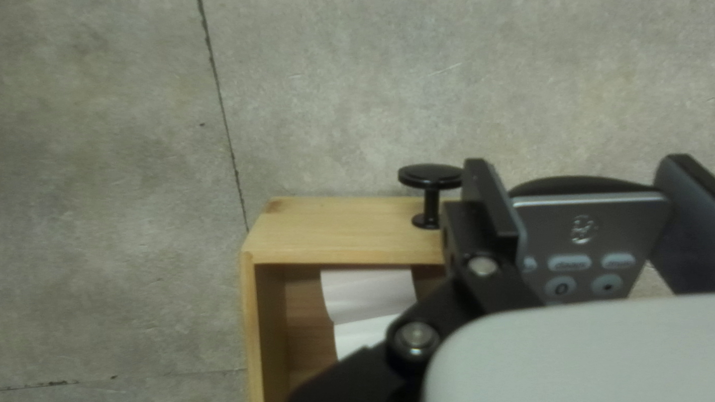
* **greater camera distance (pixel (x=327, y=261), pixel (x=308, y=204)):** pixel (x=308, y=204)
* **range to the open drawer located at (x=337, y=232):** 23.9 cm
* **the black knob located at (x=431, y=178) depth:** 22.9 cm
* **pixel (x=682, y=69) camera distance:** 25.4 cm
